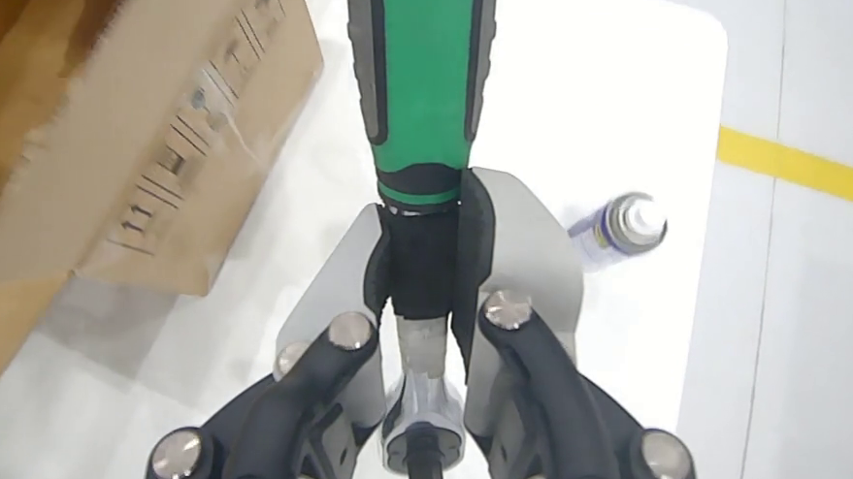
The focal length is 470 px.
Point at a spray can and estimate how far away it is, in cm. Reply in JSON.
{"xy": [627, 226], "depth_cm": 31.0}
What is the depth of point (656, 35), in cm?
46.7
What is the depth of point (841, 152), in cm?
114.2
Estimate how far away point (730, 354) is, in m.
0.968
